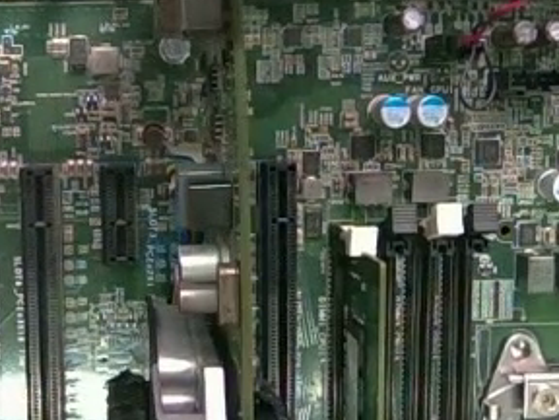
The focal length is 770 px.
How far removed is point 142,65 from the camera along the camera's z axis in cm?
19.5

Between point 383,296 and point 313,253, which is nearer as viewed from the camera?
point 383,296

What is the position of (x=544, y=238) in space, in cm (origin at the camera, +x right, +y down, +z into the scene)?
(7.0, 0.7, 22.0)

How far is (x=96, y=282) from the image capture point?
0.200 m

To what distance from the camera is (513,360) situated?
0.732 ft

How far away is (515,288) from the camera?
221 mm

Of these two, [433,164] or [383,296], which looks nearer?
[383,296]

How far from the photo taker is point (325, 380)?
0.702ft

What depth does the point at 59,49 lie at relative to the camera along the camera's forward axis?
0.190 m

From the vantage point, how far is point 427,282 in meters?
0.213

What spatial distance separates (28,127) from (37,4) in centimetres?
3.2

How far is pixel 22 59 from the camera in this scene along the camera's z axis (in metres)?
0.188

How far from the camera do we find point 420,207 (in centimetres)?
20.8

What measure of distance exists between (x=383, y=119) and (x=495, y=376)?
0.078 meters

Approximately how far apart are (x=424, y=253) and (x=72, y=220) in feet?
0.303

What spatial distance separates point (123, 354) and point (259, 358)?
36mm

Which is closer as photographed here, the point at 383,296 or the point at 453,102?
the point at 383,296

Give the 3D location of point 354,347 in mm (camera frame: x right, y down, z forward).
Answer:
(18, 35, 204)

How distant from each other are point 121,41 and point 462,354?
0.405 feet

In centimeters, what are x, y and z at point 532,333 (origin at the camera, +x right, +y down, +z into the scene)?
(6.7, 3.3, 22.3)

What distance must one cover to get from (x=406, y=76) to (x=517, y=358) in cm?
8.2
